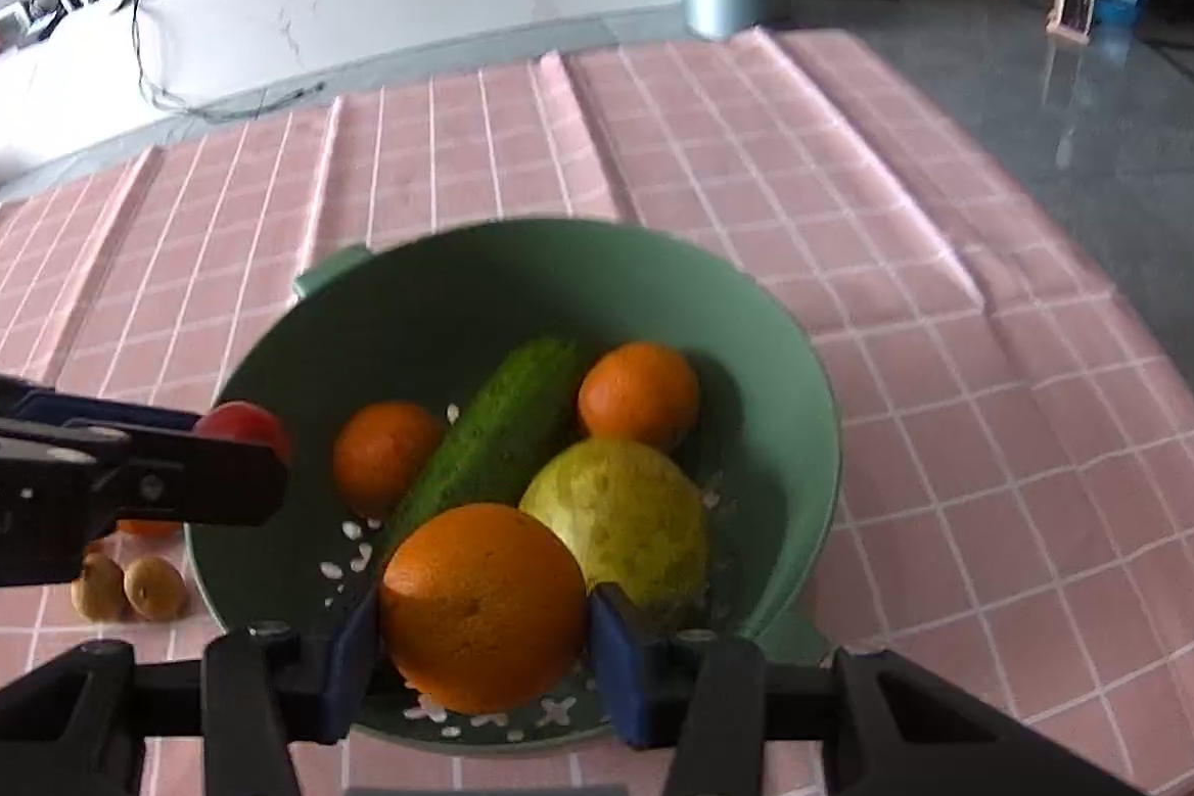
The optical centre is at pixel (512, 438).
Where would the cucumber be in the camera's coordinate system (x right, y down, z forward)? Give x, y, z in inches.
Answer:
0.4, 0.1, 10.4
